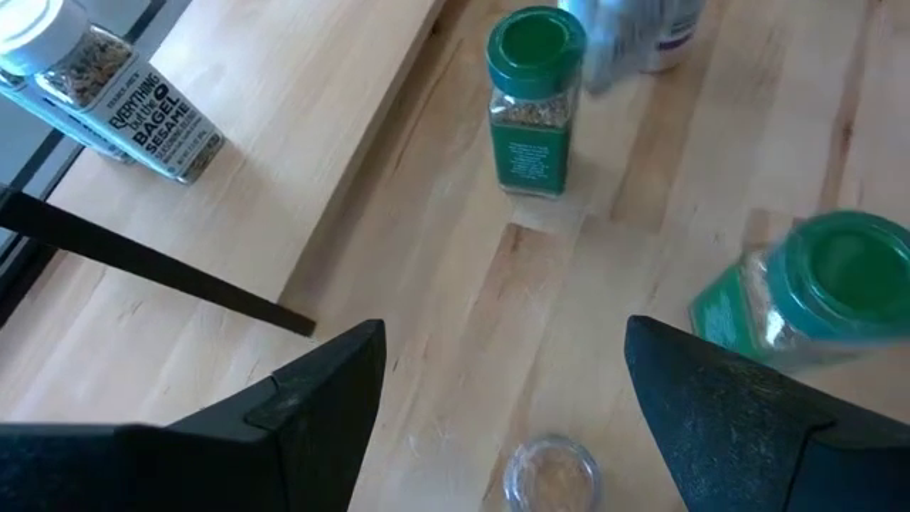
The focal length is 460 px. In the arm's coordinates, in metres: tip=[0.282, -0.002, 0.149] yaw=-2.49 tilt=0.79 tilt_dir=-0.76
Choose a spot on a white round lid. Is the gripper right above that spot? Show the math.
White round lid: pixel (43, 23)
Spot straight below the gripper: (522, 412)
Gap right in the image ≈ -0.188 m
Gap up in the image ≈ 0.144 m
Image right, in the arm's axes = (cos(yaw), sin(yaw)) = (cos(-2.49), sin(-2.49)) = (-0.795, -0.606)
Image up, in the arm's axes = (-sin(yaw), cos(yaw)) = (0.606, -0.795)
Move = gap right * image right + gap up * image up = -0.188 * (-0.795, -0.606) + 0.144 * (0.606, -0.795) = (0.237, -0.001) m
New position = tip + move = (0.282, -0.002) + (0.237, -0.001) = (0.519, -0.003) m
Length of the move = sqrt(0.237^2 + (-0.001)^2) = 0.237 m
Lined up (within 0.02 m)? 0.237 >= 0.02, so no
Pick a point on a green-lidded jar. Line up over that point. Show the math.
Green-lidded jar: pixel (535, 44)
Spot straight below the gripper: (522, 412)
Gap right in the image ≈ 0.017 m
Gap up in the image ≈ 0.141 m
Image right, in the arm's axes = (cos(yaw), sin(yaw)) = (cos(-2.49), sin(-2.49)) = (-0.795, -0.606)
Image up, in the arm's axes = (-sin(yaw), cos(yaw)) = (0.606, -0.795)
Move = gap right * image right + gap up * image up = 0.017 * (-0.795, -0.606) + 0.141 * (0.606, -0.795) = (0.072, -0.122) m
New position = tip + move = (0.282, -0.002) + (0.072, -0.122) = (0.354, -0.124) m
Length of the move = sqrt(0.072^2 + (-0.122)^2) = 0.142 m
Lined up before moving (within 0.02 m)? 0.142 >= 0.02, so no
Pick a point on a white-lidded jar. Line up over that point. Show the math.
White-lidded jar: pixel (83, 64)
Spot straight below the gripper: (522, 412)
Gap right in the image ≈ -0.191 m
Gap up in the image ≈ 0.143 m
Image right, in the arm's axes = (cos(yaw), sin(yaw)) = (cos(-2.49), sin(-2.49)) = (-0.795, -0.606)
Image up, in the arm's axes = (-sin(yaw), cos(yaw)) = (0.606, -0.795)
Move = gap right * image right + gap up * image up = -0.191 * (-0.795, -0.606) + 0.143 * (0.606, -0.795) = (0.239, 0.002) m
New position = tip + move = (0.282, -0.002) + (0.239, 0.002) = (0.521, 0.000) m
Length of the move = sqrt(0.239^2 + 0.002^2) = 0.239 m
Lined up before moving (within 0.02 m)? 0.239 >= 0.02, so no
